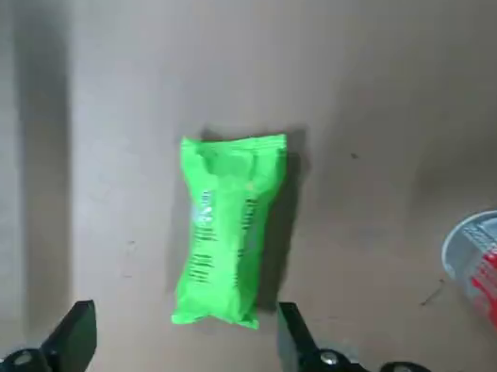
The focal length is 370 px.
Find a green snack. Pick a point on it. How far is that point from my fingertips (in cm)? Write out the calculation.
Where the fingertips would meet: pixel (188, 310), depth ~ 15.6 cm
Green snack: pixel (233, 178), depth ~ 19.5 cm
Forward = object depth - fingertip depth = 19.5 - 15.6 = 3.9 cm
Right of the fingertips ~ 2.2 cm
Down from the fingertips ~ -5.7 cm
Straight-line distance = sqrt(forward**2 + right**2 + down**2) = sqrt(3.9**2 + 2.2**2 + (-5.7)**2) = 7.2 cm
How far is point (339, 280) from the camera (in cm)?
22.6
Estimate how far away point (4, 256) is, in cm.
28.3
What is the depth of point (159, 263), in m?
0.253
